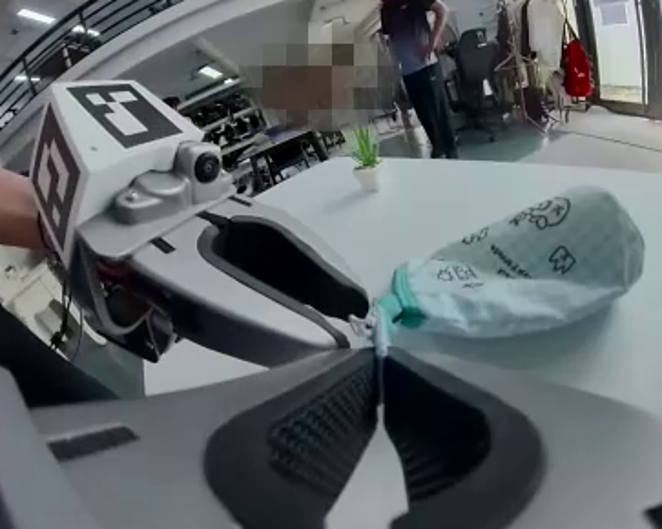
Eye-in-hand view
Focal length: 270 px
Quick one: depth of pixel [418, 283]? 0.20 m.
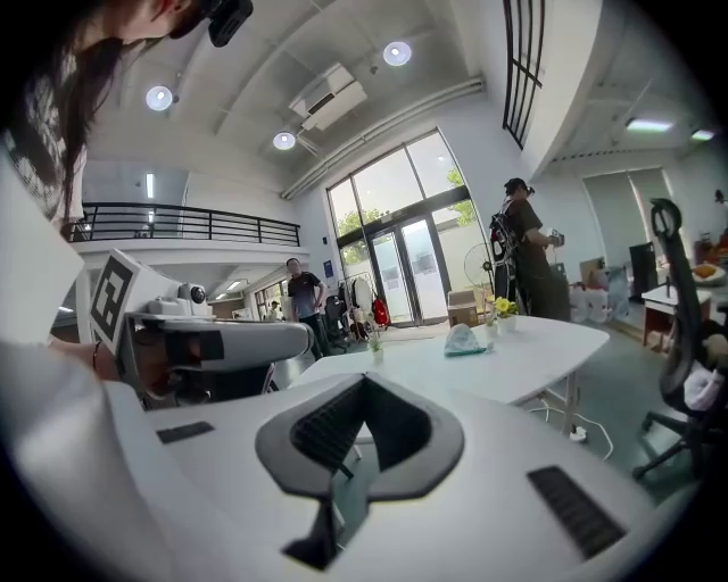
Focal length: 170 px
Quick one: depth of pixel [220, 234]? 3.20 m.
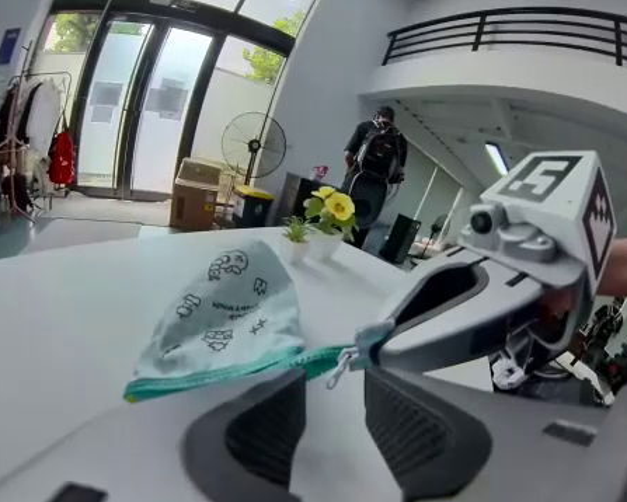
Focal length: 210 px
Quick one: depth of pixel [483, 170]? 3.98 m.
